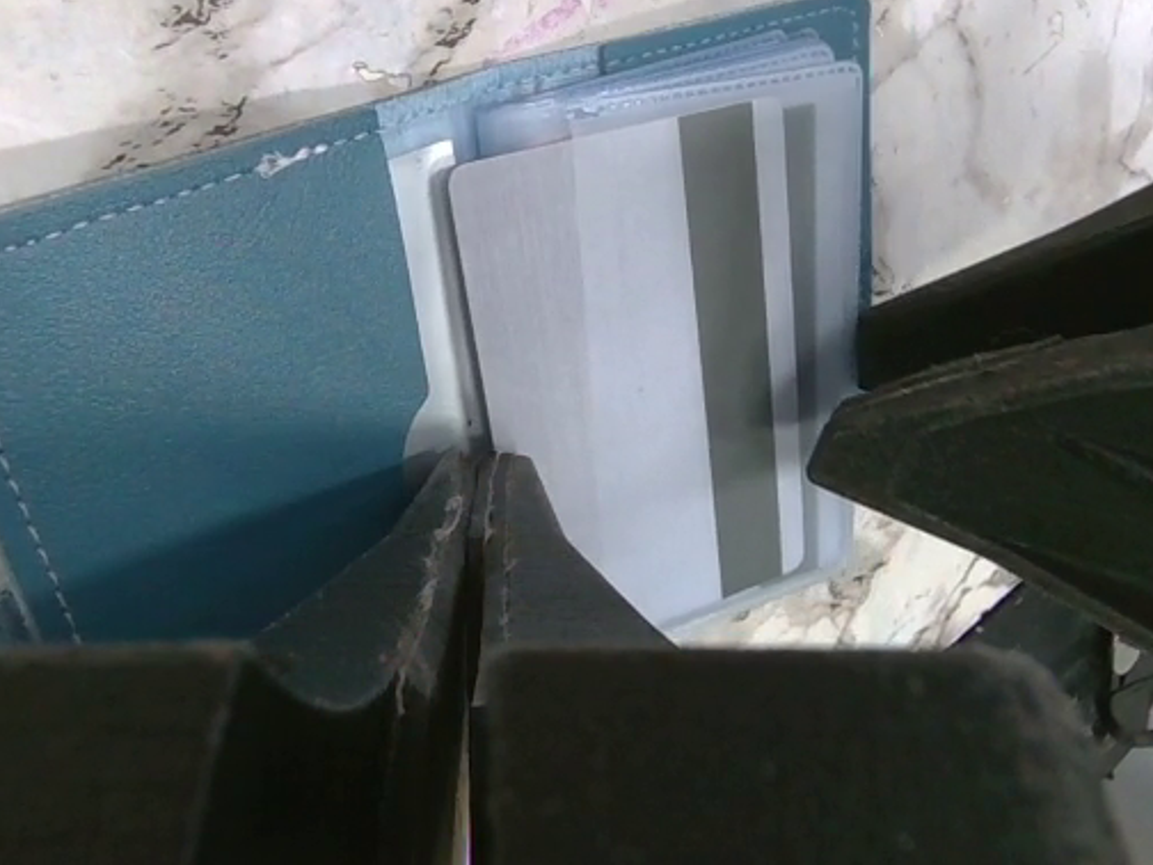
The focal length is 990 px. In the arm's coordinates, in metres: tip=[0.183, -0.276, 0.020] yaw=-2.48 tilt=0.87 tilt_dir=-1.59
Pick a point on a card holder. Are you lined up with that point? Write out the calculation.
Card holder: at (158, 316)
Spot straight below the gripper: (452, 458)
Error right in the image ≈ -0.046 m
Error up in the image ≈ 0.029 m
Image right, in the arm's axes = (cos(yaw), sin(yaw)) = (cos(-2.48), sin(-2.48)) = (-0.789, -0.614)
Image up, in the arm's axes = (-sin(yaw), cos(yaw)) = (0.614, -0.789)
Move = error right × image right + error up × image up = -0.046 × (-0.789, -0.614) + 0.029 × (0.614, -0.789) = (0.054, 0.005) m
Target = tip + move = (0.183, -0.276) + (0.054, 0.005) = (0.237, -0.271) m
Distance to move = √(0.054² + 0.005²) = 0.054 m
Lined up (within 0.02 m)? 0.054 ≥ 0.02, so no
